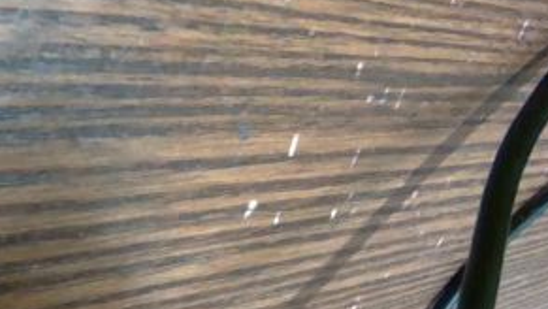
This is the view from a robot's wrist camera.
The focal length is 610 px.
The depth of the spot at (371, 193) is eleven centimetres.
When the spot at (287, 193) and the spot at (78, 259) are compared by distance to the camera, the closer is the spot at (78, 259).
The scene depth at the spot at (319, 123) is nine centimetres.
Looking through the camera, the spot at (398, 23) is about nine centimetres away.
The camera sees the spot at (272, 217) at a depth of nine centimetres.
As the crow flies, the spot at (287, 193) to the spot at (398, 23) is three centimetres.
distance from the spot at (183, 166) to the spot at (272, 217) is roughly two centimetres
The spot at (183, 166) lies at roughly eight centimetres from the camera.
